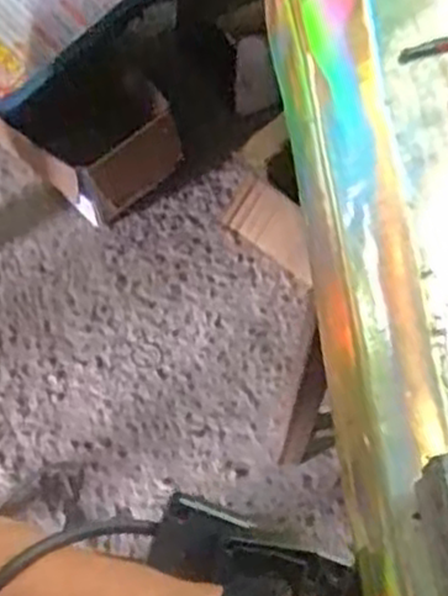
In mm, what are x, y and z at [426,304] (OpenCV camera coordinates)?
(109, 4, 437)

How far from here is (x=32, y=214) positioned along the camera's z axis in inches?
42.68

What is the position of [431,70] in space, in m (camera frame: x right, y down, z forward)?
(0.125, -0.136, 0.497)

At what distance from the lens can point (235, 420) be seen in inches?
37.89

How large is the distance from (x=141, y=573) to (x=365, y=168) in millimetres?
302

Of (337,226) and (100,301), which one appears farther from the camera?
(100,301)

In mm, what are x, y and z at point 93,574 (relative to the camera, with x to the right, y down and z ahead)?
(-41, 88, 252)

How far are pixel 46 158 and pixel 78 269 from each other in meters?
0.159

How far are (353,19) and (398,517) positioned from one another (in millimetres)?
309

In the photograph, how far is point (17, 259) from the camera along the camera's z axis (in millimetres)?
1059

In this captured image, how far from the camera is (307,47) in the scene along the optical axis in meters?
0.539

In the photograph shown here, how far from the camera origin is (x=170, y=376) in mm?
995

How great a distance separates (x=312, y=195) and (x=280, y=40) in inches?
4.85

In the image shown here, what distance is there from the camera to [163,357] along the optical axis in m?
1.002

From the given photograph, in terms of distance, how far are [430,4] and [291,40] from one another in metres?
0.090

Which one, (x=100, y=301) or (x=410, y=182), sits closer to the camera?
(x=410, y=182)

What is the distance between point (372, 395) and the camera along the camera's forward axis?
43.6cm

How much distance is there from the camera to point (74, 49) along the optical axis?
0.959 m

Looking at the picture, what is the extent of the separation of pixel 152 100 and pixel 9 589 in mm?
769

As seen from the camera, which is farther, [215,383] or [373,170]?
[215,383]

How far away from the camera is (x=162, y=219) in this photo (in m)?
1.087
